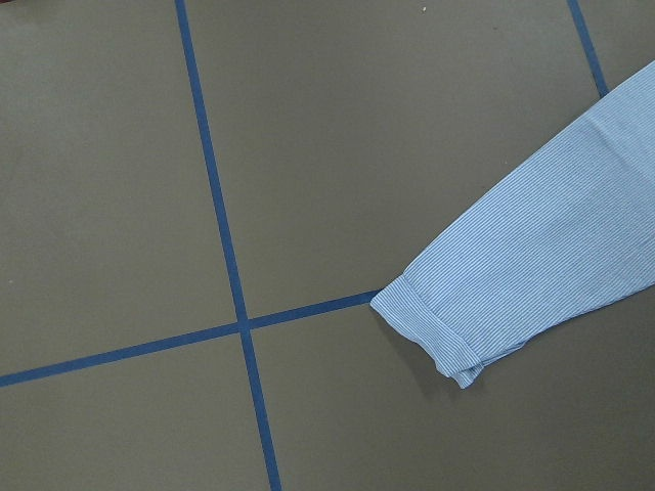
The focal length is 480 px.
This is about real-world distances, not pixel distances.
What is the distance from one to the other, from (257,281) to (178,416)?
14.6 centimetres

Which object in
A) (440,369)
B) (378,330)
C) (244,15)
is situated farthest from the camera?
(244,15)

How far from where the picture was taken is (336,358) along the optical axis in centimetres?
44.9

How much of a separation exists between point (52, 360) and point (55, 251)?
10.7cm

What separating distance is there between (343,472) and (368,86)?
374mm

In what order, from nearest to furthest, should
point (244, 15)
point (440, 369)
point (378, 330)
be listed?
point (440, 369) < point (378, 330) < point (244, 15)

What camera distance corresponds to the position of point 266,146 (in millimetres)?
480

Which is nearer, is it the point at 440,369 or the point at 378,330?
the point at 440,369

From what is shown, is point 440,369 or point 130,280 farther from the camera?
point 130,280

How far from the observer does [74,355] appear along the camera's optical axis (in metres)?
0.459

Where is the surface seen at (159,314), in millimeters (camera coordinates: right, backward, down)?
(-163, -461, 64)

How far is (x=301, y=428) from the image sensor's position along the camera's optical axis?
0.442 meters

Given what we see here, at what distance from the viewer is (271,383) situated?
44.8 centimetres

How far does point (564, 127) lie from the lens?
47.3 centimetres

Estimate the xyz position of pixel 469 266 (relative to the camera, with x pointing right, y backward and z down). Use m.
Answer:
(0.134, -0.451, 0.017)

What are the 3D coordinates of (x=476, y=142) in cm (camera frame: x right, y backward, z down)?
(14.7, -47.3, -10.5)

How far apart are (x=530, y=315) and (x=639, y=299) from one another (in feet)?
0.342

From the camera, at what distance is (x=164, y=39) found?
50.1 centimetres

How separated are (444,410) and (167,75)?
1.420 feet

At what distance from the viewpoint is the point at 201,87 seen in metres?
0.492

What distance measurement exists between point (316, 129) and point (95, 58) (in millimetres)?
248

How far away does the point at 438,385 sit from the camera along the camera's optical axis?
44.3 cm
